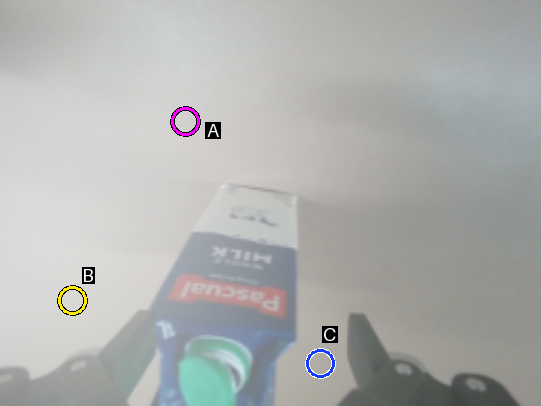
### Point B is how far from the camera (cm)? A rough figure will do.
39 centimetres

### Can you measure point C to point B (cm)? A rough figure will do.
31 centimetres

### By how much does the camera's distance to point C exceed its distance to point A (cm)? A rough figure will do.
11 centimetres

